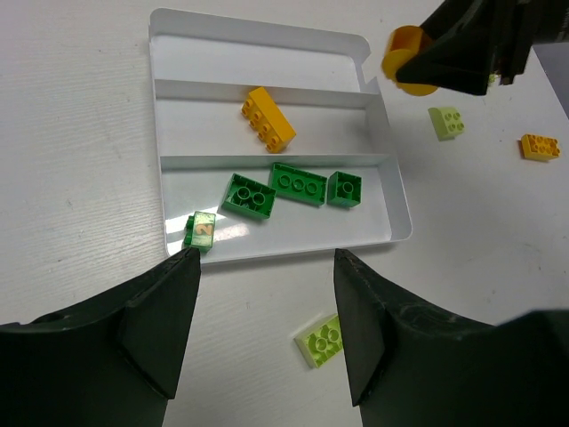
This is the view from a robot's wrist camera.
Along the viewing direction, how far away is the dark green brick located at (200, 229)?
=> ~12.3 in
What is the distance between the dark green brick located at (200, 229) and the surface at (281, 153), measured point to point?
=> ~5.4 in
Please report the distance between the lens and the surface at (89, 364).
=> ~2.5 in
Checking: how far is the surface at (240, 298) from my camera right now?
=> ~13.5 in
Could you tell me how far apart the surface at (506, 277) and the surface at (240, 298) really are?
=> ~14.4 in
am i right that the surface at (506, 277) is further from camera than the surface at (20, 92)
=> yes
How far back from the lens is the surface at (281, 153)?
=> ~15.5 in
Camera-to-surface at (199, 82) range?
=> ~14.0 in
